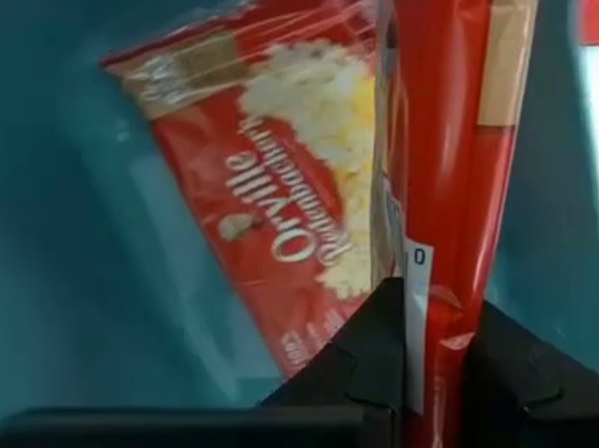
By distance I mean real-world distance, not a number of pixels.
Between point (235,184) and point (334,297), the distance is 6.6 centimeters.
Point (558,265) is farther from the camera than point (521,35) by 15.0 centimeters.
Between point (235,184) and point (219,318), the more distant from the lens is point (219,318).
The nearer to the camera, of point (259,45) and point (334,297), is point (259,45).
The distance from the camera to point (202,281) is 24.2 centimeters.
